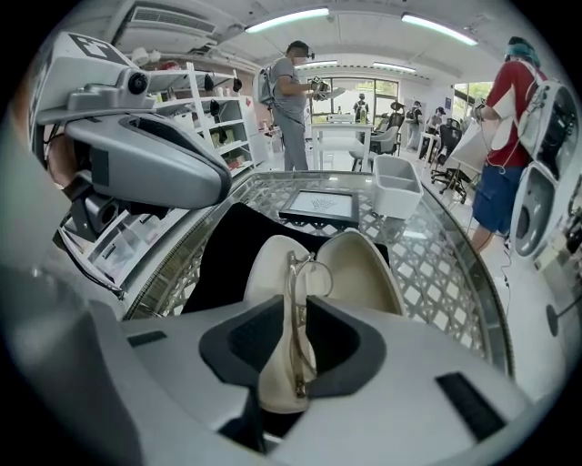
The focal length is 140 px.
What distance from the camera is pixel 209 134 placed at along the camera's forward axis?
1.551 meters

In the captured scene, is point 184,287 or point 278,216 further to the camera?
point 278,216

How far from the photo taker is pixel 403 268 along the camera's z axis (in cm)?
17.6

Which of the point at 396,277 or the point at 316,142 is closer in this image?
the point at 396,277

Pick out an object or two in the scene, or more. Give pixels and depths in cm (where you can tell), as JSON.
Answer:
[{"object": "lattice-patterned glass table", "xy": [440, 273]}, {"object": "white two-compartment bin", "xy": [396, 187]}, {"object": "dark-framed panel", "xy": [319, 207], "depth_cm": 27.6}, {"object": "black mat", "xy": [222, 250]}]

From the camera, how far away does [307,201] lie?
0.970 feet

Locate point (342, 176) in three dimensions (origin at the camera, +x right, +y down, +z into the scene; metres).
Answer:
(0.149, -0.170, 0.408)

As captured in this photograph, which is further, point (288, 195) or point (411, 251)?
point (288, 195)

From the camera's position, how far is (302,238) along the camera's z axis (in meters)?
0.217

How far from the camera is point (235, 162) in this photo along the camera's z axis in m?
2.348

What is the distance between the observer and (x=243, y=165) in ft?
8.125

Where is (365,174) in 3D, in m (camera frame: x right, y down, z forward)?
(0.228, -0.180, 0.403)

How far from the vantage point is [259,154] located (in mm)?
2902

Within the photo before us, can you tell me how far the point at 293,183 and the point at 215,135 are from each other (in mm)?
2290

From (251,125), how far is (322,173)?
294.0 cm

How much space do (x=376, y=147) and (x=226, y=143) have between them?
2348 mm

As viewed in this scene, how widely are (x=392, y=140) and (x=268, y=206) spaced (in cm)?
156.1

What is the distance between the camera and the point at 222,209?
352mm
